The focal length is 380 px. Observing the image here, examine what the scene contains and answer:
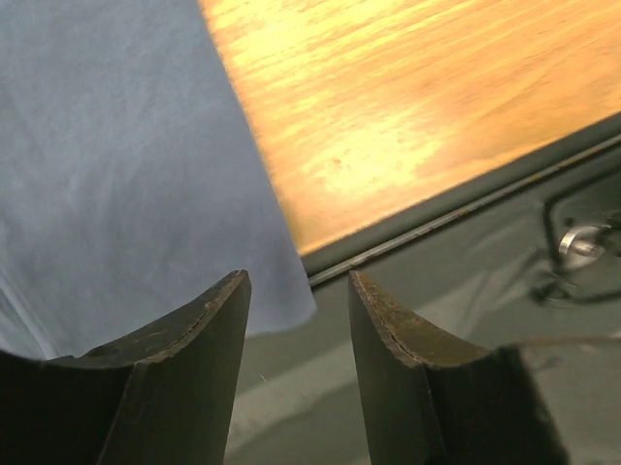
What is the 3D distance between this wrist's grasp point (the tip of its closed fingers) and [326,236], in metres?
0.058

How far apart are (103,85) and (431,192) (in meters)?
0.168

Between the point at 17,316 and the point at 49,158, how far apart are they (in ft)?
0.252

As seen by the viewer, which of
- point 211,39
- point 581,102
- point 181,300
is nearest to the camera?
point 211,39

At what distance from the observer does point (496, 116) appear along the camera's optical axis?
8.03 inches

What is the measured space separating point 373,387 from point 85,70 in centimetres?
17.2

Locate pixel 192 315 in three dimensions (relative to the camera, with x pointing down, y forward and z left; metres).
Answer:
(0.020, 0.097, 0.031)

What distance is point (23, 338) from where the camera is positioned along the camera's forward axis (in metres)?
0.183

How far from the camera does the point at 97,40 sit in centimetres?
16.0

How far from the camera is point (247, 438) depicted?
22.7cm

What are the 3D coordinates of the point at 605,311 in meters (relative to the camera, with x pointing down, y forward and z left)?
(0.049, 0.252, -0.196)

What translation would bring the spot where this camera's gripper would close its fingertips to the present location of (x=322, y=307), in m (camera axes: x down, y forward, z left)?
(0.023, 0.065, -0.011)

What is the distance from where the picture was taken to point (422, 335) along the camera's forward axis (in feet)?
0.272

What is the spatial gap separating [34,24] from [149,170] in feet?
0.235

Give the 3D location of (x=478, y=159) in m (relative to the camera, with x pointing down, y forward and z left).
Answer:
(-0.044, 0.209, -0.091)

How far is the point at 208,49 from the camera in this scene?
169 mm

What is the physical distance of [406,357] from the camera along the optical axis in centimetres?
6.7

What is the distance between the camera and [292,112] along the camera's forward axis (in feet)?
0.602

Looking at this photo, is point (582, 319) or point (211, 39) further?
point (582, 319)

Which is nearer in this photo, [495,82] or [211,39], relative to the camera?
[211,39]

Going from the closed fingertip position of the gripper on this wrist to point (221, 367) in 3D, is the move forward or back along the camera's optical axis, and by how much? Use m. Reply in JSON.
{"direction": "back", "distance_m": 0.043}

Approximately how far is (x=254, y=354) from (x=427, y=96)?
0.168 meters

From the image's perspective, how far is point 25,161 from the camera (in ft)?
0.549

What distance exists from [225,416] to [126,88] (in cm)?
14.3

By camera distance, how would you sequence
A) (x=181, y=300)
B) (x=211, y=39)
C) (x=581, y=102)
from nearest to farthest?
(x=211, y=39)
(x=181, y=300)
(x=581, y=102)

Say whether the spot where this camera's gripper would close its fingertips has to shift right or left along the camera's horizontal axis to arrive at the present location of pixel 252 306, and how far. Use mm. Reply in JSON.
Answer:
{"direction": "left", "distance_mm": 25}

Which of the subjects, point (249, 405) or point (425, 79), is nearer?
point (425, 79)
